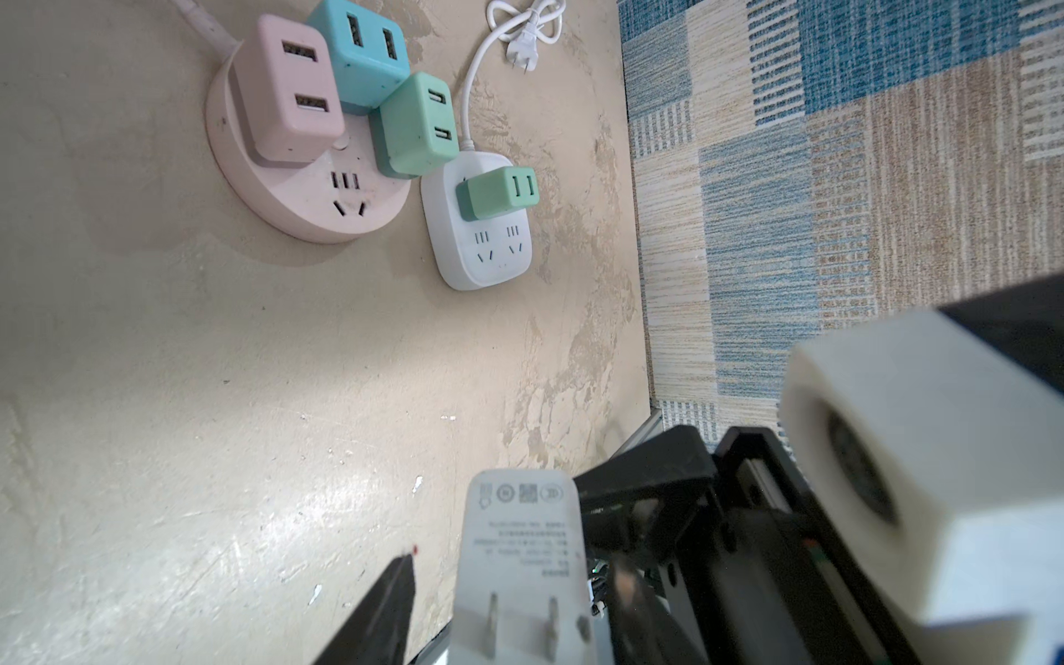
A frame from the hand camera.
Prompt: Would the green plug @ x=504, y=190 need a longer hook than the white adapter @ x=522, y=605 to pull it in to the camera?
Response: yes

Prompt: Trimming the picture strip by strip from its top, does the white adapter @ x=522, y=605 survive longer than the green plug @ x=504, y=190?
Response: yes

